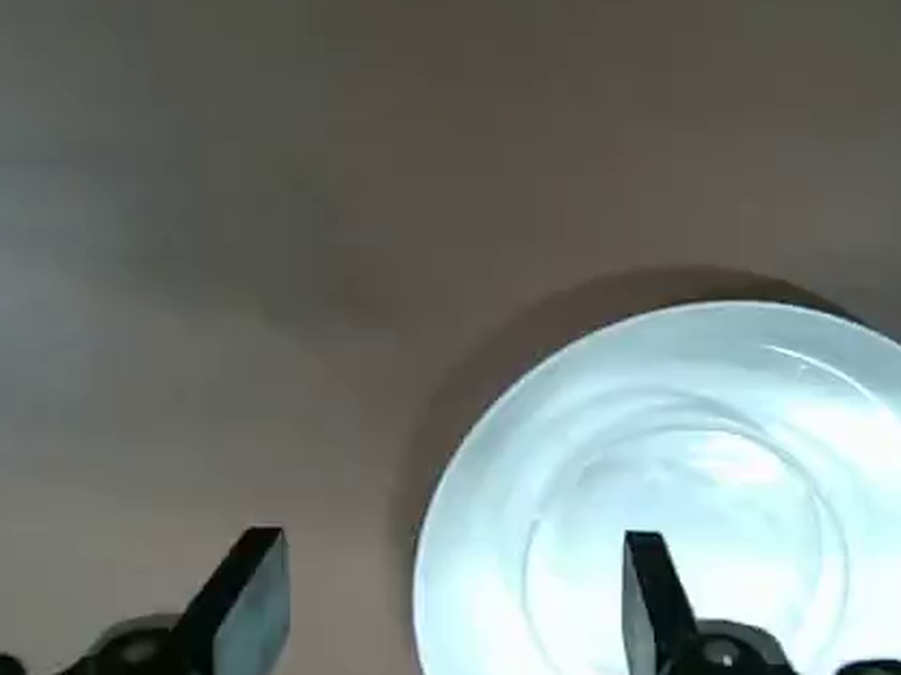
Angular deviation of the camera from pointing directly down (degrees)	12
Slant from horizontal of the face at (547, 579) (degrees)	6
